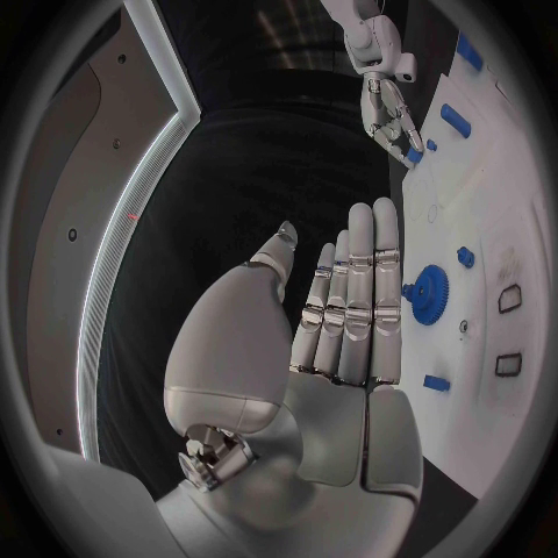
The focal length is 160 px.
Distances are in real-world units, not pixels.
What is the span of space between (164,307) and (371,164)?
46.11 inches

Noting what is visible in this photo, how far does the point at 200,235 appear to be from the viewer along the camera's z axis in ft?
2.291

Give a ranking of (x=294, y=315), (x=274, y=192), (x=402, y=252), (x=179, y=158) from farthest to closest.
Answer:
(x=179, y=158) → (x=274, y=192) → (x=294, y=315) → (x=402, y=252)

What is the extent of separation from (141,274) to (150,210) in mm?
405

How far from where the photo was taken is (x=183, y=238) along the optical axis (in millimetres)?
718

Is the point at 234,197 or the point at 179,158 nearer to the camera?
the point at 234,197

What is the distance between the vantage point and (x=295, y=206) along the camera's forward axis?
2.099 ft

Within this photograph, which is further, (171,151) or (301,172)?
(171,151)

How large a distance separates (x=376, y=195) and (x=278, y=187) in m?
0.446

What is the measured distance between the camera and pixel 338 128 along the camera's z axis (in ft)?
2.358

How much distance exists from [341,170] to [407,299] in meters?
0.645

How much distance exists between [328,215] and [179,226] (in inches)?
30.32

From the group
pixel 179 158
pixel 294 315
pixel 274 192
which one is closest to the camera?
pixel 294 315

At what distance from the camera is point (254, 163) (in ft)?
2.444

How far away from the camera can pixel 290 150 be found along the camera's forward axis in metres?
0.724

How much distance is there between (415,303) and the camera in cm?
15.4

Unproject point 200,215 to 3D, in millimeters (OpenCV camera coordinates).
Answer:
(-422, -268, 730)

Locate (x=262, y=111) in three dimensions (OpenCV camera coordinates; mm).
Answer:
(-142, -979, 884)

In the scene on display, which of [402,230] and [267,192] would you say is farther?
[267,192]

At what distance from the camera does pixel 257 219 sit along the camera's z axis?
0.658 m

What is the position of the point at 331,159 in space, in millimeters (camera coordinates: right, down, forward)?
(246, -473, 666)

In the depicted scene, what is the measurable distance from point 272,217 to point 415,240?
21.18 inches

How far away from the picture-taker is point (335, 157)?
0.667 meters
